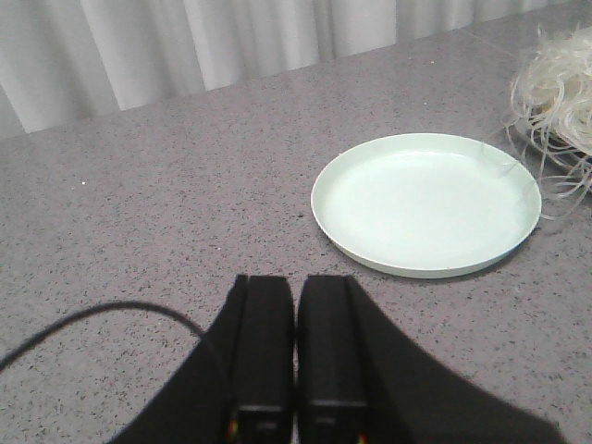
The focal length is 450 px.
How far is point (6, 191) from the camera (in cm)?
53.1
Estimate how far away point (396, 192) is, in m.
0.421
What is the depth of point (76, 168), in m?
0.549
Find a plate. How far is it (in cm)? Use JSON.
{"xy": [416, 205], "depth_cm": 40.2}
